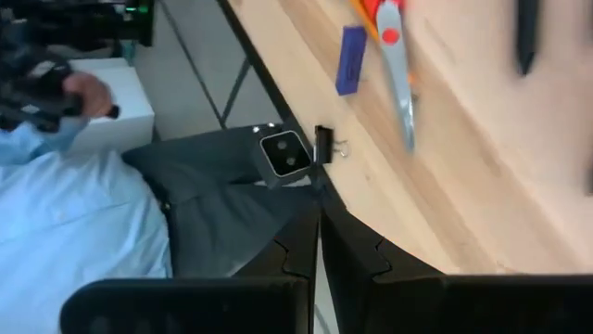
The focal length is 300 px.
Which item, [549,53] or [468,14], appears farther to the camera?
[468,14]

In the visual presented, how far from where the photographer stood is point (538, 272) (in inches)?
6.95

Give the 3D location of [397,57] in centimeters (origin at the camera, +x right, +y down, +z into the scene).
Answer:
(7.1, -7.5, 20.8)

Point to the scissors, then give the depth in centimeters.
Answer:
(397, 56), 20.8 centimeters

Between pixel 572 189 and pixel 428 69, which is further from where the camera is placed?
pixel 428 69

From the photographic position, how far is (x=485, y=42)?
167 millimetres

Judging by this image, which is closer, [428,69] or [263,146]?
[428,69]

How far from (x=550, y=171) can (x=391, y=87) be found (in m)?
0.107

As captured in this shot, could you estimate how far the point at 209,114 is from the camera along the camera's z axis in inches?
82.36

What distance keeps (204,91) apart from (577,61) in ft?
6.942

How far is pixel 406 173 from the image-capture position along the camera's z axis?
0.229m

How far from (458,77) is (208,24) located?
1.879 meters

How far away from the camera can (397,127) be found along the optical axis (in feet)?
0.738

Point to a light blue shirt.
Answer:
(75, 242)

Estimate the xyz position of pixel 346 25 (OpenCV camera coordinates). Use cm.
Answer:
(4.0, -11.0, 23.6)

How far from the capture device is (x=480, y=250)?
200mm

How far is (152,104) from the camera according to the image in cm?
309.0

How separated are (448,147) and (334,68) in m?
0.113

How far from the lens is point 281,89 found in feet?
1.052
